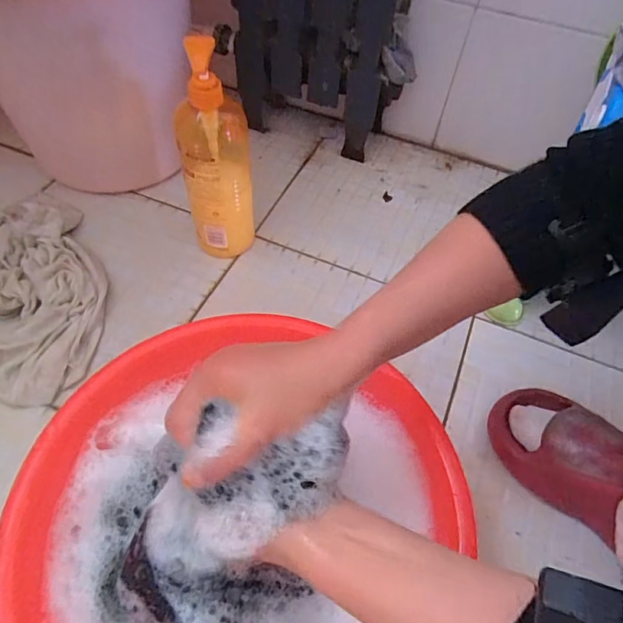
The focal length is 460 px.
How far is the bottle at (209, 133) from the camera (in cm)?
53.3
